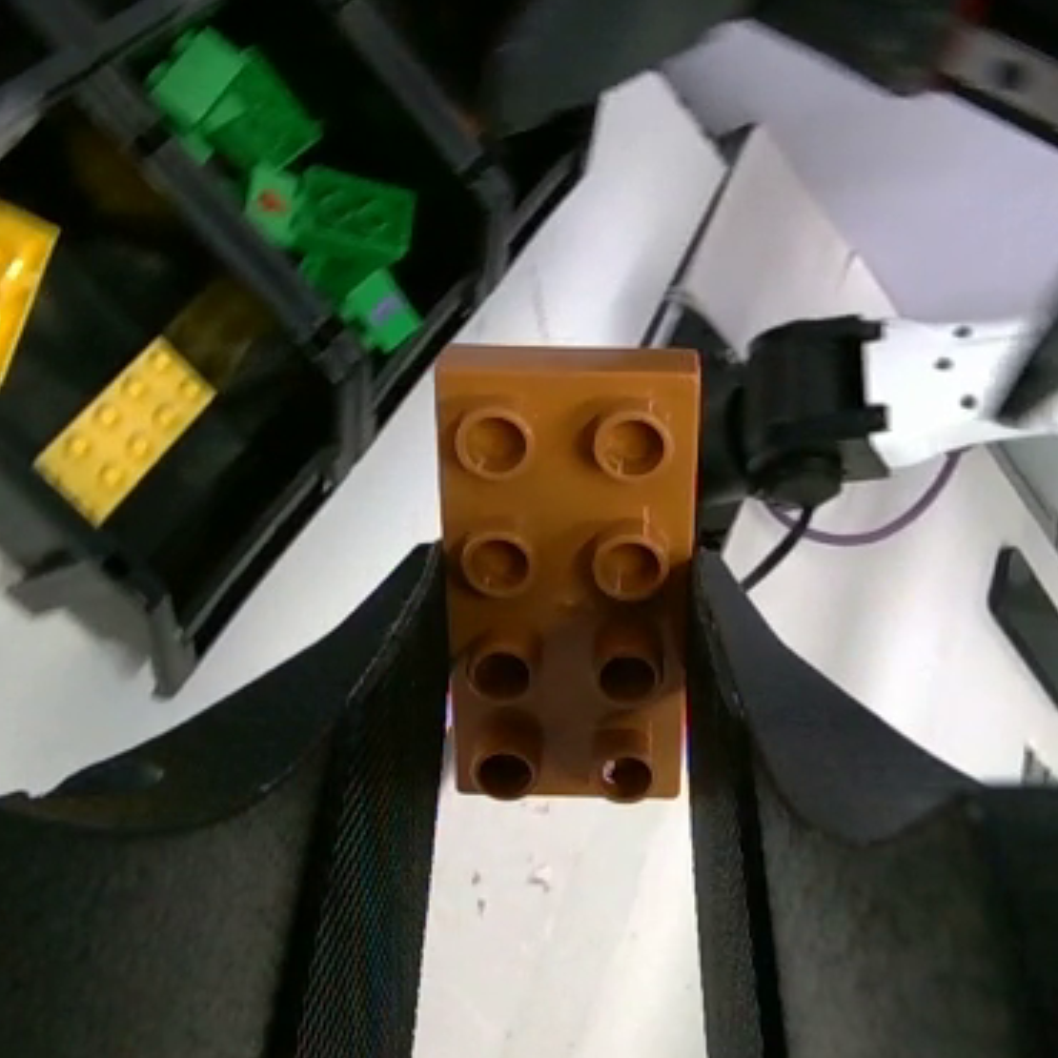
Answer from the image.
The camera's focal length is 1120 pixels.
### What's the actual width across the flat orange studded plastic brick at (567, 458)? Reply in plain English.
Edge to edge, the flat orange studded plastic brick at (567, 458) spans 2.9 cm.

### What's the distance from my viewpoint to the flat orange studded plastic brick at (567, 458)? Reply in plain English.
In this image, the depth of the flat orange studded plastic brick at (567, 458) is roughly 13.1 cm.

